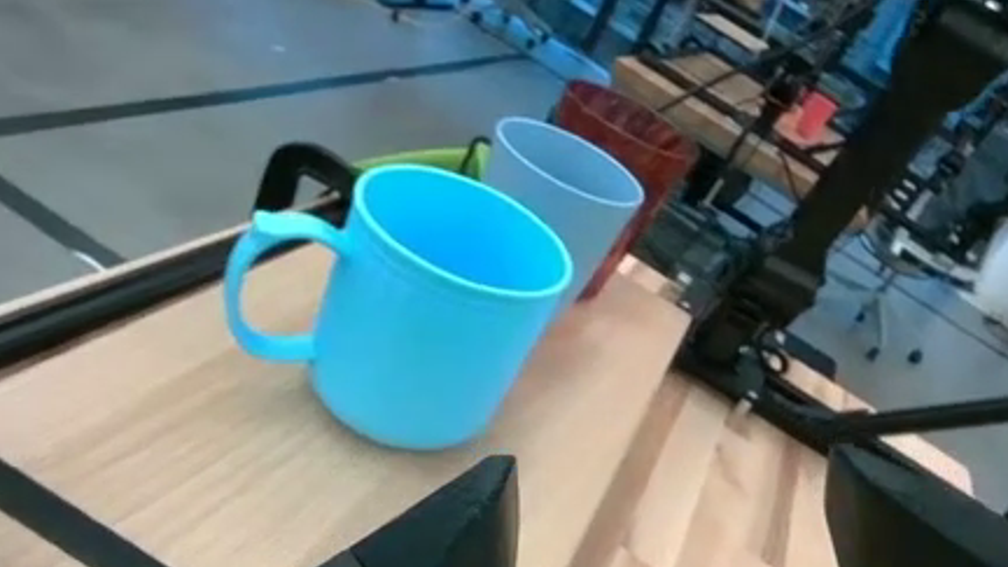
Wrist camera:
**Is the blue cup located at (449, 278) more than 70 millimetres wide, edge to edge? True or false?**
True

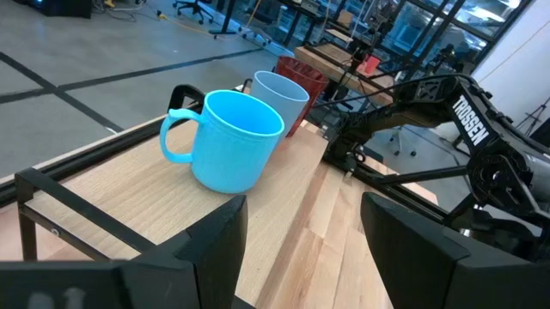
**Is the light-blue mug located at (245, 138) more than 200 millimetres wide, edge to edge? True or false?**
False

